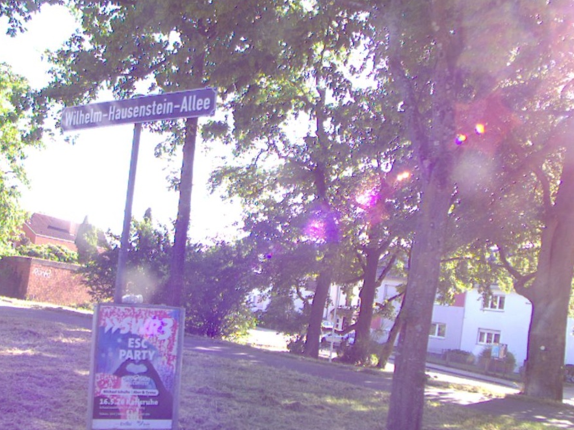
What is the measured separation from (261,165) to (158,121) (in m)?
20.2

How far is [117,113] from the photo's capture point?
189 inches

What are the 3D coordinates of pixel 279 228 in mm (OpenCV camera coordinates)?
(-425, 576, 27878)

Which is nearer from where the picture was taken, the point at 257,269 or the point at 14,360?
the point at 14,360

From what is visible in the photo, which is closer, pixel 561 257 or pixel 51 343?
pixel 51 343

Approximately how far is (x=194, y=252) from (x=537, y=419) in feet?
47.2

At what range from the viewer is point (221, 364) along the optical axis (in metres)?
12.5

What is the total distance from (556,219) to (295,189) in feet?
43.9

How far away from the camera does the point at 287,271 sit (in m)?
23.3

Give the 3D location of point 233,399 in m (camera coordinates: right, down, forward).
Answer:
(-0.70, 2.27, 8.03)

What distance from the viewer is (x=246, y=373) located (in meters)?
11.3

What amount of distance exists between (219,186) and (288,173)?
8.89 ft

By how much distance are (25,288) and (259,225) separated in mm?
13319

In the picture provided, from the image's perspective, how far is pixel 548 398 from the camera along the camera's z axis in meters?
15.0

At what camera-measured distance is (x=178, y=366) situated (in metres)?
4.65

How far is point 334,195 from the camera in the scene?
24.9m

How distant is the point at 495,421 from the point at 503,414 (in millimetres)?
1466

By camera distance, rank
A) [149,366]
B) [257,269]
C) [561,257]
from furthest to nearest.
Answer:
1. [257,269]
2. [561,257]
3. [149,366]

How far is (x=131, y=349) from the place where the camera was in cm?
455

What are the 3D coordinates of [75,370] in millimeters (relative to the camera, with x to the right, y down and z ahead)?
(-2905, 2030, 8358)

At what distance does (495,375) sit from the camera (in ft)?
132

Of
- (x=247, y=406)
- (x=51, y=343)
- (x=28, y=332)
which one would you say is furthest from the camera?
(x=28, y=332)

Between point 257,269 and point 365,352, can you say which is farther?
point 257,269
